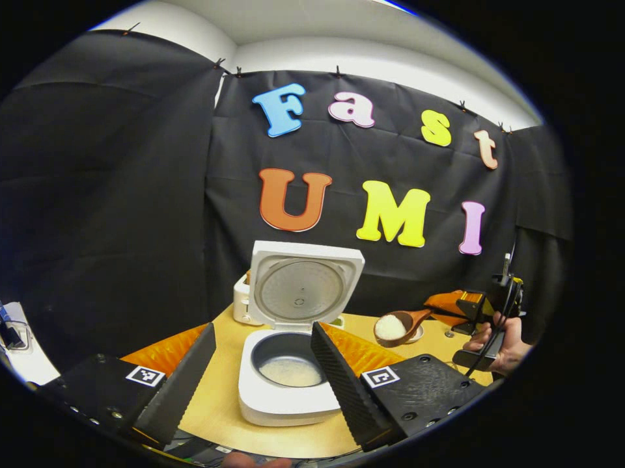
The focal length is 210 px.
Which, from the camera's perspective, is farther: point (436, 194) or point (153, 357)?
point (436, 194)

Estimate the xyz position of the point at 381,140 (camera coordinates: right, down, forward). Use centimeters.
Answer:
(32.1, -46.0, 79.9)

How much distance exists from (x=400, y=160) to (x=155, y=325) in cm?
131.2

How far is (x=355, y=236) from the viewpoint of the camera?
861 millimetres

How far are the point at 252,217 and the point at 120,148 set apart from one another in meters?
0.615

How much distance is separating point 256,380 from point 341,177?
2.714 ft

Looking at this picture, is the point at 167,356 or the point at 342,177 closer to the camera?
the point at 167,356

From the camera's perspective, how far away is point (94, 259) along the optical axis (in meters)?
0.363

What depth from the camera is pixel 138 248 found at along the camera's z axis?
0.524 m

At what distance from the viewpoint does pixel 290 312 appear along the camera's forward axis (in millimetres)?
423

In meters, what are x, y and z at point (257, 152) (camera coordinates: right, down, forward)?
(-0.225, -0.408, 0.820)

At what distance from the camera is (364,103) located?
2.512 ft

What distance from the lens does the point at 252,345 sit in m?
0.348

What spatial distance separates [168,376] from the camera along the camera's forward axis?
0.185 feet

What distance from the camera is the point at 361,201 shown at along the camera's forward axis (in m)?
0.847

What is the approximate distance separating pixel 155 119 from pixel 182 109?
13.9 cm

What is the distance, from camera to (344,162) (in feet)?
2.730

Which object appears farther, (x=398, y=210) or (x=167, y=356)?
(x=398, y=210)

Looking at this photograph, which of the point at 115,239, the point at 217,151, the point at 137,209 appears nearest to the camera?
the point at 115,239

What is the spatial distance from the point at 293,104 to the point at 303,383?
113.3 cm

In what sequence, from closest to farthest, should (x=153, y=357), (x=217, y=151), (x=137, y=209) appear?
(x=153, y=357), (x=137, y=209), (x=217, y=151)

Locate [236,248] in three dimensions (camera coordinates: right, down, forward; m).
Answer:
(-0.328, 0.072, 0.858)

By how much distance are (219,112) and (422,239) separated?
1127 mm
